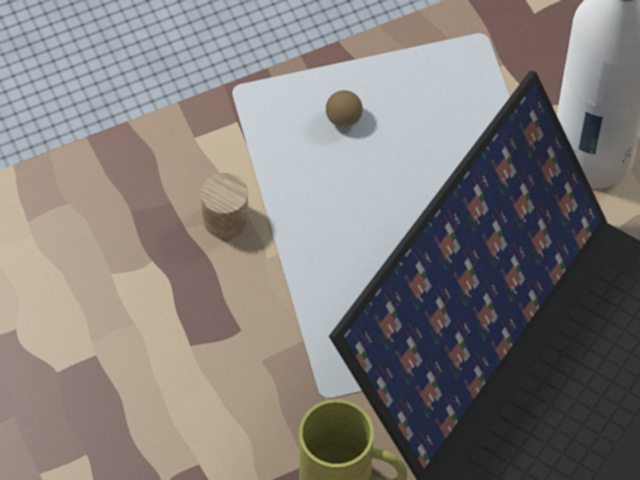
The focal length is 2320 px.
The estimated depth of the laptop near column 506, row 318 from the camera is 2.31 m.
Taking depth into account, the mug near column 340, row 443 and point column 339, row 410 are 0.07 m apart.
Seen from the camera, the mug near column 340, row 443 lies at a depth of 2.28 m.
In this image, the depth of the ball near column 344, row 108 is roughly 2.45 m.
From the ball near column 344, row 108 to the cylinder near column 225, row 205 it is 0.18 m.
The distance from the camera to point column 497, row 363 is 2.32 m.
